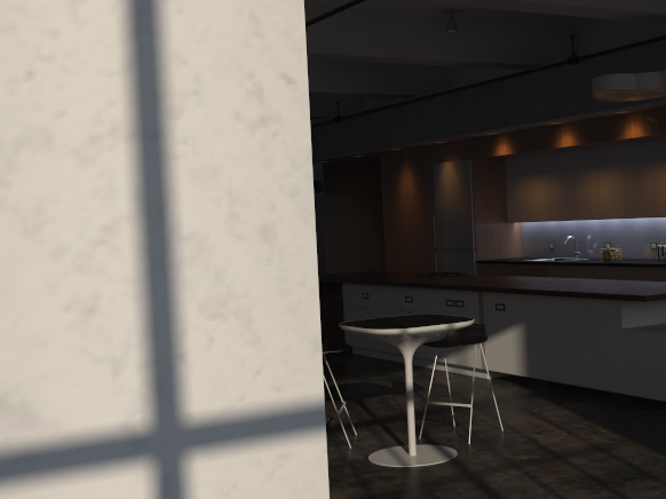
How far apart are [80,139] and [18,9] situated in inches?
5.9

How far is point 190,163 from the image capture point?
1.22 m

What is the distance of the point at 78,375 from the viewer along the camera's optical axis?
1161 millimetres

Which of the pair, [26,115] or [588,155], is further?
[588,155]

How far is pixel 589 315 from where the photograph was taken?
28.2 feet

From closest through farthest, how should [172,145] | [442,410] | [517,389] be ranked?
[172,145] < [442,410] < [517,389]

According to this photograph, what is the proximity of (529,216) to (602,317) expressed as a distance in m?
5.24

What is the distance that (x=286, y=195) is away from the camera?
1.27 meters

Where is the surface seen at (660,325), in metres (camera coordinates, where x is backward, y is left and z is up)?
(-8.29, -2.75, -0.64)

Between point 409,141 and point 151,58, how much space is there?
13230 millimetres

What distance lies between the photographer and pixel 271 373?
126 cm

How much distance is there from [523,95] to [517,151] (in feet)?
3.69

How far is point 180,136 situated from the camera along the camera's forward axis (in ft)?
3.98

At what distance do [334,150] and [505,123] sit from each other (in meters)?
4.64

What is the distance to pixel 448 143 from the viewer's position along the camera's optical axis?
1430cm

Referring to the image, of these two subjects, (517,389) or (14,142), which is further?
(517,389)

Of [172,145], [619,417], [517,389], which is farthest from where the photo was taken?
[517,389]

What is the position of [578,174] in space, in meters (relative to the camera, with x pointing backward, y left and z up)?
(-12.61, -3.10, 0.95)

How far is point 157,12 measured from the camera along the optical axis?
1201 millimetres

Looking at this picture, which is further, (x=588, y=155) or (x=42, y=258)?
(x=588, y=155)

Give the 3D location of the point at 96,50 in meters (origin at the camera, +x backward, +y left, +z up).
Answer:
(-1.17, 0.26, 0.22)

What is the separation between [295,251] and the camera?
1.28m

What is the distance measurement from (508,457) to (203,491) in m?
5.86
